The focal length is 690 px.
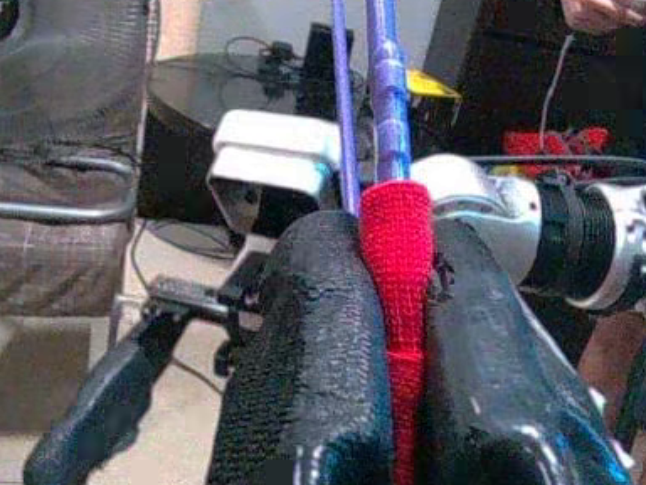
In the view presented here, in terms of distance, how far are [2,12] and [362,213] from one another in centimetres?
100.9

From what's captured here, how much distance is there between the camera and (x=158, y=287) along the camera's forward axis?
1.014 feet

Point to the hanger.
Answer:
[369,7]

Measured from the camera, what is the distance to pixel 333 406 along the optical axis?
0.194 ft

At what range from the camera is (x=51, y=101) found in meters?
1.048

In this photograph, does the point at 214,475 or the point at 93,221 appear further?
the point at 93,221

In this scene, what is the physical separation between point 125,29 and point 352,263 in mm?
1022

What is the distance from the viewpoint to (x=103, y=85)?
3.446 feet

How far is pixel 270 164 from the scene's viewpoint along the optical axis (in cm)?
26.8

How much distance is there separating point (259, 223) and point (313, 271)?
217 millimetres

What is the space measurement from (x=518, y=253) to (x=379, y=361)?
28.5 centimetres

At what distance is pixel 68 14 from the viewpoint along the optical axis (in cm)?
97.0

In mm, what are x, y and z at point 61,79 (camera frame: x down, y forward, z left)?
(-247, 1027, 399)

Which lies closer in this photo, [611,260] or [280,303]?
[280,303]

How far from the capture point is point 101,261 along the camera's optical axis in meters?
1.048

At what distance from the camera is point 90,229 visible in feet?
3.504

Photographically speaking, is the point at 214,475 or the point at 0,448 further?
the point at 0,448

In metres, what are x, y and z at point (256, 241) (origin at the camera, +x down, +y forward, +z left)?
(0.000, 0.302, 0.029)
